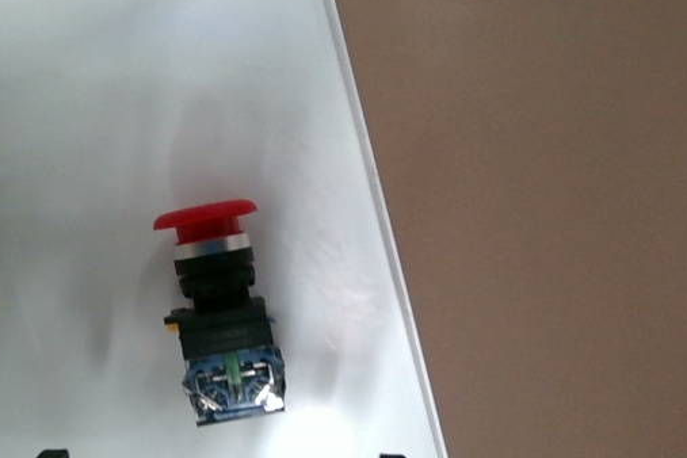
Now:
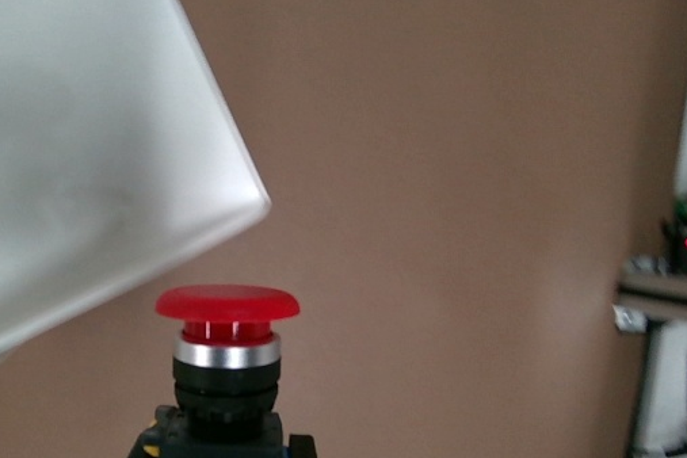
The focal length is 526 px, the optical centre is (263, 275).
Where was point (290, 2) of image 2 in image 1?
[484, 155]
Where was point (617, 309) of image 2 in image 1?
out of view
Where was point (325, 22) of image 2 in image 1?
[526, 187]
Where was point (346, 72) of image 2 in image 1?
[541, 254]
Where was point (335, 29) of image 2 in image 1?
[537, 198]
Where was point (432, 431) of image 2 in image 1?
out of view
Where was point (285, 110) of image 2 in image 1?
[451, 288]
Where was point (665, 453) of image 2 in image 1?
out of view
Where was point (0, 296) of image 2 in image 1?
out of view
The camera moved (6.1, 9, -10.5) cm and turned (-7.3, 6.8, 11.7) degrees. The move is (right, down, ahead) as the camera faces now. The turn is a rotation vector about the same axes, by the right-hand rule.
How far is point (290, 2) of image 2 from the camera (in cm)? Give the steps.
Same point in image 1: (484, 155)
Lens distortion: small
Corrected for the turn = (484, 155) rotated by (7.3, -6.8, -11.7) degrees = (386, 52)
Disparity in x = 386 - 290 = 96 px
Pixels from centre = 386 - 263 = 123 px
Depth = (focal length × move right - pixels from centre × move ahead) / disparity = (526 × 6.1 - 123 × (-10.5)) / 96 = (3208.6 - (-1291.5)) / 96 = 4500.1 / 96 = 46.9 cm
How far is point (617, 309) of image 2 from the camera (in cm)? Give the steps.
Same point in image 1: out of view, so can't triangulate
Estimated depth ≈ 54.1 cm
